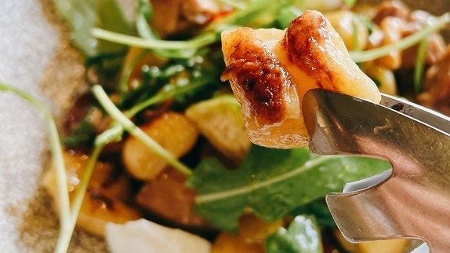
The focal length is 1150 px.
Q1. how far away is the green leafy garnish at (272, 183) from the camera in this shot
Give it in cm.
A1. About 42.2 cm

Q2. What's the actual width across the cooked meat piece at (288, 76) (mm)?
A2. About 35 mm

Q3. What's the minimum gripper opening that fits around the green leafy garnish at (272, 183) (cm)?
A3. About 2.5 cm

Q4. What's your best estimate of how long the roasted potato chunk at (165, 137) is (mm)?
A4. About 31 mm

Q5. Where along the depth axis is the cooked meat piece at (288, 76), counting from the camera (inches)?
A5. About 13.3 in

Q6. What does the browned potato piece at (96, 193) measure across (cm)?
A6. About 2.6 cm

